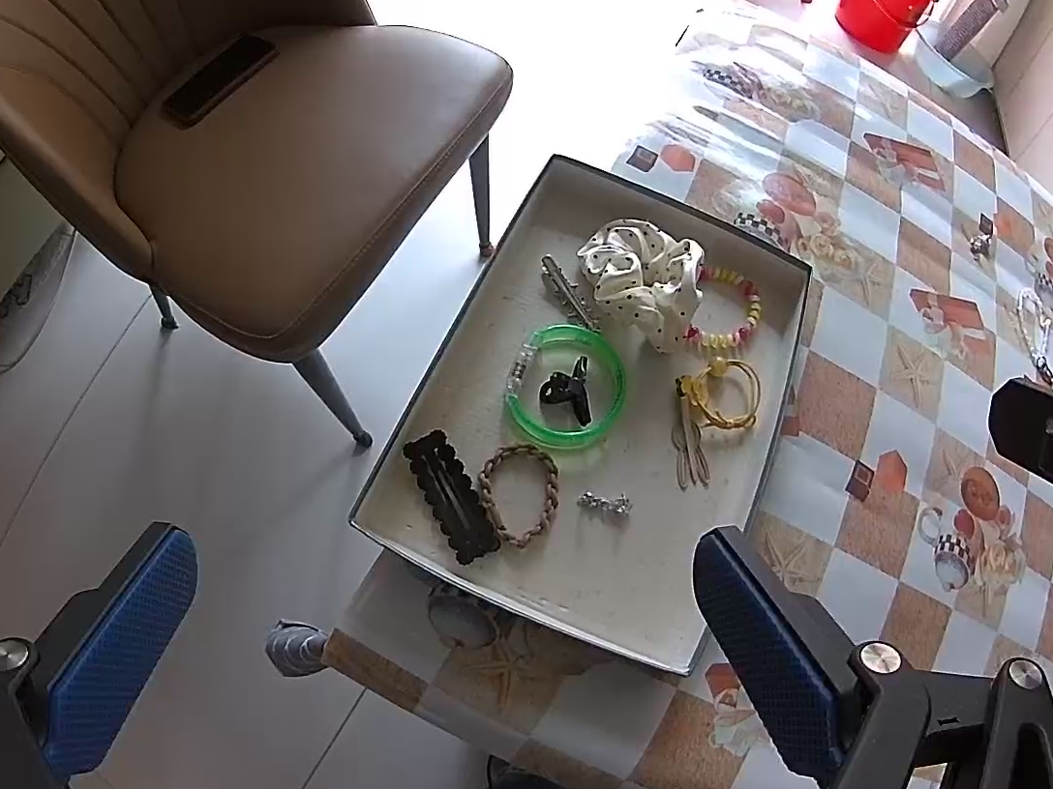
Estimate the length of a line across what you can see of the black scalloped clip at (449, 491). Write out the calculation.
Actual size ≈ 8.0 cm
Edges: (422, 437), (481, 555)
Size in pixels = √((481 - 422)² + (555 - 437)²) = 132 px
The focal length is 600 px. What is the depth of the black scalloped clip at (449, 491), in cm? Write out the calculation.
Distance from the camera = focal length · actual size / size in pixels = 600 · 8.0 / 132 = 36.4 cm
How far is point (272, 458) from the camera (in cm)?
95.6
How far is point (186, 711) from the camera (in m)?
0.80
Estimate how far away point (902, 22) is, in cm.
117.8
